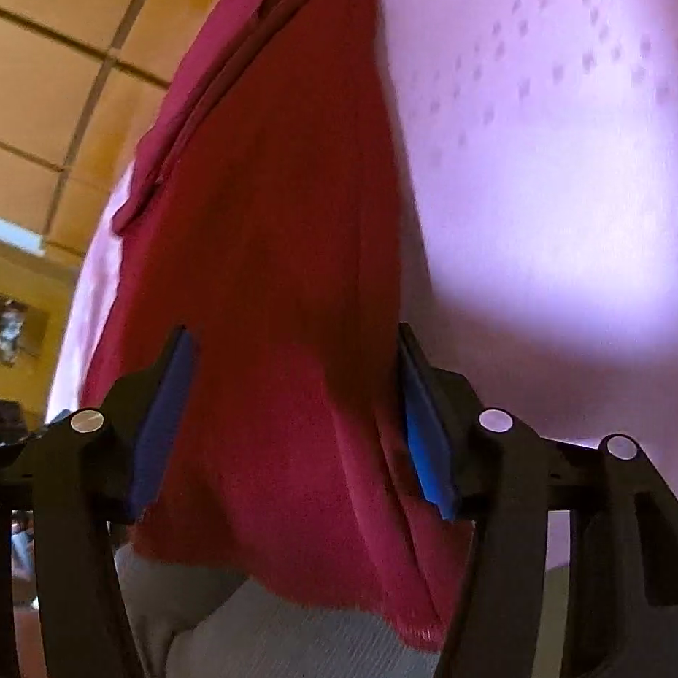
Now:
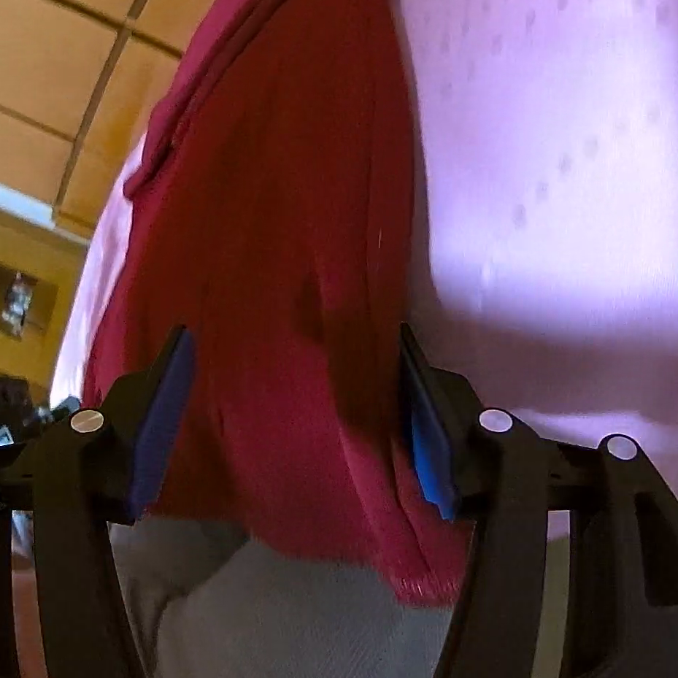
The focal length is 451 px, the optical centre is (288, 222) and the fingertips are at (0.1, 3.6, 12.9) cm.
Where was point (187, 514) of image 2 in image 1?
[184, 558]
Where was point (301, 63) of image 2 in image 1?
[288, 112]
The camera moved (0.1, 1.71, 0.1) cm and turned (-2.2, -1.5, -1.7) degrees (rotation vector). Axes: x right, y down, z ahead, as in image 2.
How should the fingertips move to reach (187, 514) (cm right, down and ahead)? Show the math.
In image 1: (184, 558)
Lens distortion: too large to triangulate
Depth by eye ≈ 14.7 cm
Right of the camera ≈ -4.0 cm
Down from the camera ≈ 11.5 cm
From the fingertips = (right, down, depth) - fingertips = (-4.0, 11.5, 14.7) - (0.1, 3.6, 12.9) = (-4.1, 7.9, 1.8) cm
Between the fingers? no
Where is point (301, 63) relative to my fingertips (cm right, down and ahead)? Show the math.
In image 1: (288, 112)
Lens distortion: too large to triangulate
Depth by eye ≈ 20.1 cm
Right of the camera ≈ 0.6 cm
Down from the camera ≈ -7.4 cm
From the fingertips = (right, down, depth) - fingertips = (0.6, -7.4, 20.1) - (0.1, 3.6, 12.9) = (0.5, -11.0, 7.2) cm
Between the fingers? no
